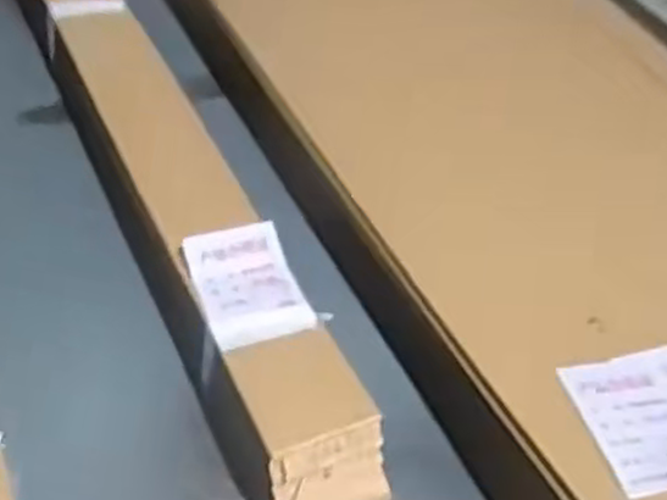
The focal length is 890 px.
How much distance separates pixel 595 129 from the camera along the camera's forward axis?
908 mm

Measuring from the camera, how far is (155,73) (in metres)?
0.829

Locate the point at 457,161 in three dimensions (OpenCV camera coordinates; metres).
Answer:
(0.122, -0.090, 0.944)

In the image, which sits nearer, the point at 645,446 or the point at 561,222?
the point at 645,446

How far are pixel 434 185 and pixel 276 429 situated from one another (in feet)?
1.362

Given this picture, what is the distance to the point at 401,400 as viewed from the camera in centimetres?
70.9

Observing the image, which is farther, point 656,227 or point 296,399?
point 656,227

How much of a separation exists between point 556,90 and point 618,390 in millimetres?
372

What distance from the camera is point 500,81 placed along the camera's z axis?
93.1 cm

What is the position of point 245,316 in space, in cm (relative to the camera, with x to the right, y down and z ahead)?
(-6.5, 4.8, 64.9)

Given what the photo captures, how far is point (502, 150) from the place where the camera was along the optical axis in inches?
36.68

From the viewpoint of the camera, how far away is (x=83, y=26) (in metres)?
0.848

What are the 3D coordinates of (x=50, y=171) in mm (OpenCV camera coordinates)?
(-282, -79, 862)

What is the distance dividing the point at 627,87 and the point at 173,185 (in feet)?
1.526

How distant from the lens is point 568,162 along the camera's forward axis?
0.914 metres

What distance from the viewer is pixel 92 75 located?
81.7cm

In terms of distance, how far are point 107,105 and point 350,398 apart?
368 millimetres

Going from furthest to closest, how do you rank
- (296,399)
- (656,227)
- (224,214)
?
(656,227), (224,214), (296,399)

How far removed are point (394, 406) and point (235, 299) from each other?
0.497 feet

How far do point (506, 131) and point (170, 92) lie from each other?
1.113 ft

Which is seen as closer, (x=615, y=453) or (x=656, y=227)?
(x=615, y=453)

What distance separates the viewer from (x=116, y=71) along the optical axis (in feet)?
2.707

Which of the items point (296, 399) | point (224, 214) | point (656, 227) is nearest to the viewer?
point (296, 399)
